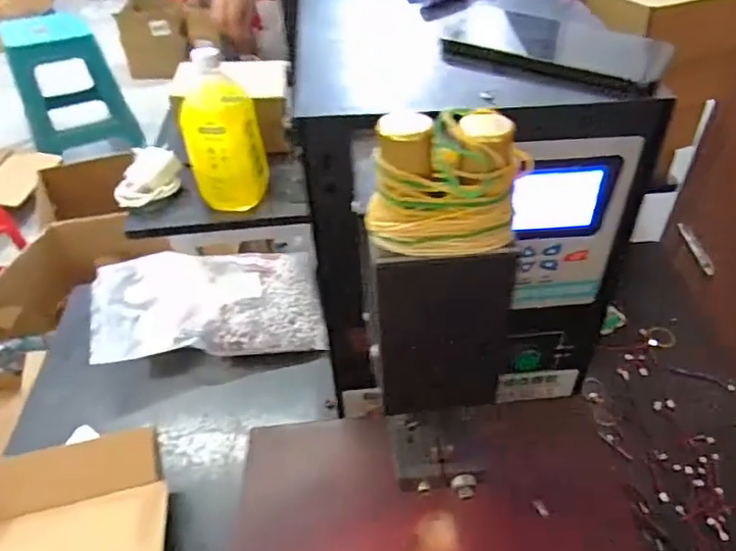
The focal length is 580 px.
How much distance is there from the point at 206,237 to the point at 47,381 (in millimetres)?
278

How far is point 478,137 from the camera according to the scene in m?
0.230

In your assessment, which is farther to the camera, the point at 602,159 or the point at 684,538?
the point at 684,538

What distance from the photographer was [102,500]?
547mm

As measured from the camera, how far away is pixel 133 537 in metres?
0.512

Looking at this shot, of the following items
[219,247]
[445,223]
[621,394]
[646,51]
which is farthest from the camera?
[219,247]

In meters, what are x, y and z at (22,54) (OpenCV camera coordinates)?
(-1.229, -0.794, 2.249)

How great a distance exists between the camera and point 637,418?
0.605 m

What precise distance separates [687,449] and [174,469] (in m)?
0.520

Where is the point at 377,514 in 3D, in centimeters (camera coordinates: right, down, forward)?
(0.7, 17.0, 41.1)

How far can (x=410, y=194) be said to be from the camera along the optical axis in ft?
0.780

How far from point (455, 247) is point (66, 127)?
258.2 cm

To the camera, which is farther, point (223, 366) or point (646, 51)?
point (223, 366)

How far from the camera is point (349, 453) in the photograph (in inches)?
17.13

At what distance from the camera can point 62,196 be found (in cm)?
195.1

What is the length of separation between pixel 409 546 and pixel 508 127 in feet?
0.985

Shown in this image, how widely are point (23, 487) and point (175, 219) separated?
1.314 feet

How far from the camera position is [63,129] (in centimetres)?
244.7

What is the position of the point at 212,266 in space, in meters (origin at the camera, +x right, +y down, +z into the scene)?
(-0.187, -0.010, 0.732)

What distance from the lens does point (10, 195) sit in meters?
2.133

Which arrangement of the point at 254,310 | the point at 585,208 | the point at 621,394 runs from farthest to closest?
the point at 254,310 → the point at 621,394 → the point at 585,208

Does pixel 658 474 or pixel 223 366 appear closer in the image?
pixel 658 474

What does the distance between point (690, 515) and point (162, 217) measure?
0.738m
